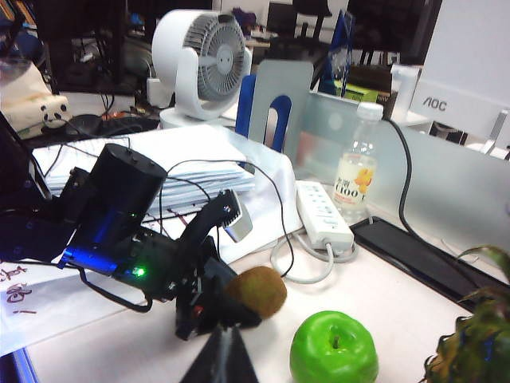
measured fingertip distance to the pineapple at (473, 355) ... 17.7 cm.
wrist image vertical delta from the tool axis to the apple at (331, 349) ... Down by 19.9 cm.
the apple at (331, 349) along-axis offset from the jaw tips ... 13.6 cm.
